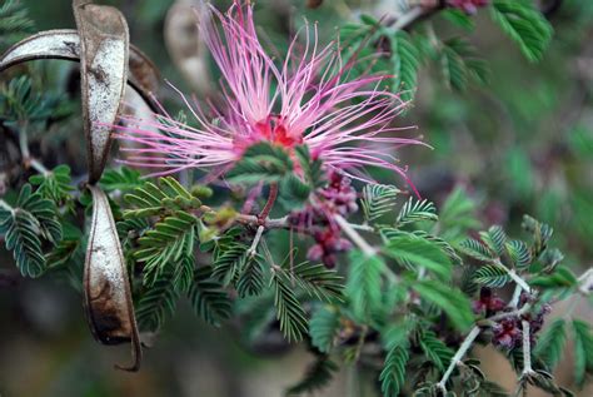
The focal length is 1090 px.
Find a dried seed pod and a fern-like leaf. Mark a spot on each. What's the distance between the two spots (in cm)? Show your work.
Dried seed pod: at (108, 282), depth ≈ 19.4 cm
Fern-like leaf: at (378, 201), depth ≈ 20.1 cm
Offset across the image ≈ 5.1 cm
Depth offset = 20.1 − 19.4 = 0.7 cm
Total distance = √(offset across the image² + depth offset²) = √(5.1² + 0.7²) = 5.1 cm
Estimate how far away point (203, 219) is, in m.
0.198
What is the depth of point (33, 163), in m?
0.222
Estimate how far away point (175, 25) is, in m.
0.255
